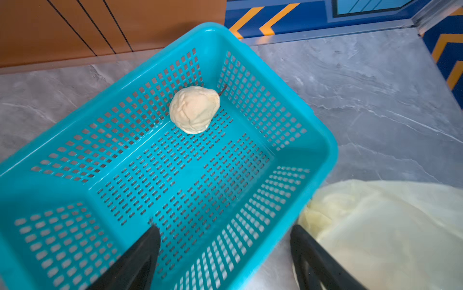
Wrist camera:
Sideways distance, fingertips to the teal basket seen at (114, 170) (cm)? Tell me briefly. 18.9 centimeters left, approximately.
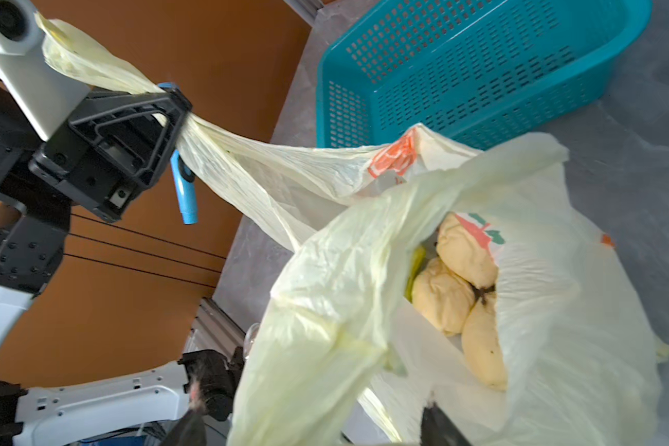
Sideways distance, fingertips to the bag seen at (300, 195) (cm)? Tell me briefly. 1.1 centimeters left, approximately.
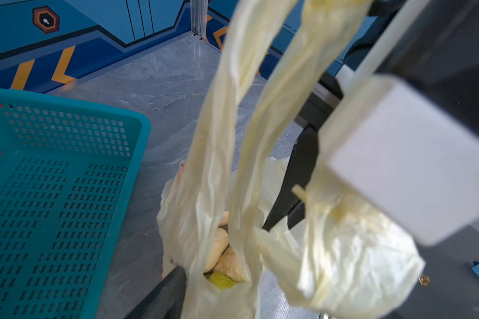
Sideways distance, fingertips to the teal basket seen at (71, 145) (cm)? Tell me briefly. 35.6 centimeters left, approximately.
